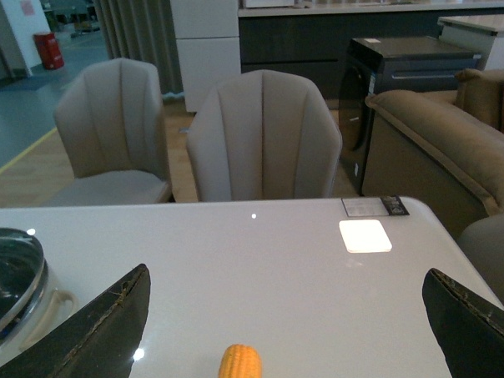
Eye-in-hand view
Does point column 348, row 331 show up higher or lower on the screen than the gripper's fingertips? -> lower
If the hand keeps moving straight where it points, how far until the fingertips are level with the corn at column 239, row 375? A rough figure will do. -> 14 centimetres
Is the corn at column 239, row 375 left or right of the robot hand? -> left
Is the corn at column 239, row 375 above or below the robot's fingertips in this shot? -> below
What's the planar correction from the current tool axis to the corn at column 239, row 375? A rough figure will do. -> left by 3 centimetres and down by 27 centimetres
